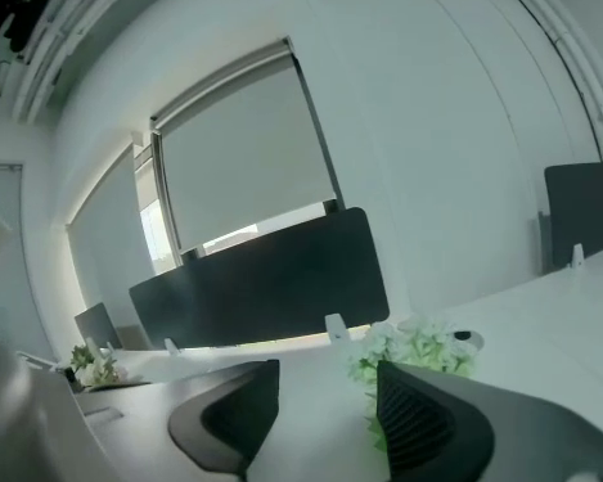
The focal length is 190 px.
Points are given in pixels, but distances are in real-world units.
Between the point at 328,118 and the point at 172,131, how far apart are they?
76.6cm

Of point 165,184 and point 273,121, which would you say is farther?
point 165,184

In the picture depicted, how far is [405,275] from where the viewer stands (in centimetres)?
41.7

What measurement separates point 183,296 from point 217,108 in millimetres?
727

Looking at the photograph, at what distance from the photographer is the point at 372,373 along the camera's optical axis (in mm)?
176

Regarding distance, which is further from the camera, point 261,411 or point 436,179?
point 436,179

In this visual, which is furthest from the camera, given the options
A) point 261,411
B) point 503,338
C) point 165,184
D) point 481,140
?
point 165,184

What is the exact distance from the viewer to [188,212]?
779 mm

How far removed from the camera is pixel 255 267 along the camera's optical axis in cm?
40.9

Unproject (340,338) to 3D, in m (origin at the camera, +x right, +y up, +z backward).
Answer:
(0.076, -0.202, -0.363)

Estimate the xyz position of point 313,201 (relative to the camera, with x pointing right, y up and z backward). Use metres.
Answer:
(0.037, 0.133, -0.646)

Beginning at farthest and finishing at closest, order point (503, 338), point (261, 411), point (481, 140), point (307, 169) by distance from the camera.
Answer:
point (307, 169) > point (481, 140) > point (503, 338) > point (261, 411)

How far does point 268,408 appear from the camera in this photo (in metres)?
0.09

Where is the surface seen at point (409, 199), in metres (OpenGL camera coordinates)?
(0.248, 0.102, -0.410)

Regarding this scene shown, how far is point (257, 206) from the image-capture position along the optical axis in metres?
0.69

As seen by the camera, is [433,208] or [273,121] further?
[273,121]

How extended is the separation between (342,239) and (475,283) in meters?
0.38

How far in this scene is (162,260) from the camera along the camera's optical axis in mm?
843

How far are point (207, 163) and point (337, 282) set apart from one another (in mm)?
699

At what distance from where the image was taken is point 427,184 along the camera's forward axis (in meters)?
0.40

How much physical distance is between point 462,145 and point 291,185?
51.7cm

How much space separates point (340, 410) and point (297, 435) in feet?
0.21

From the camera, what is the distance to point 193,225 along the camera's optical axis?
77.6 centimetres
